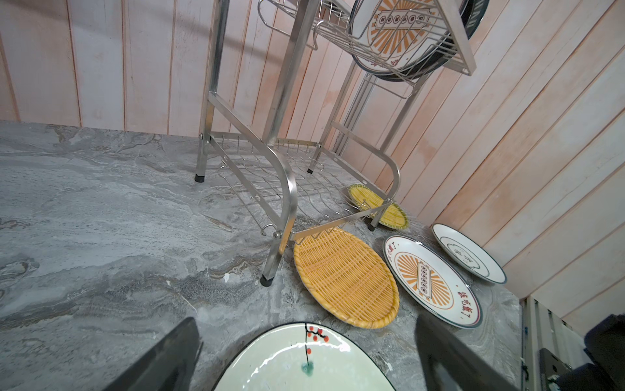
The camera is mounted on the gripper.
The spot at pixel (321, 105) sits 77.0 centimeters from the camera.
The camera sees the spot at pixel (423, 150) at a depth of 73.5 centimeters.
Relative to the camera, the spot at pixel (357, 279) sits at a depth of 35.2 centimeters.
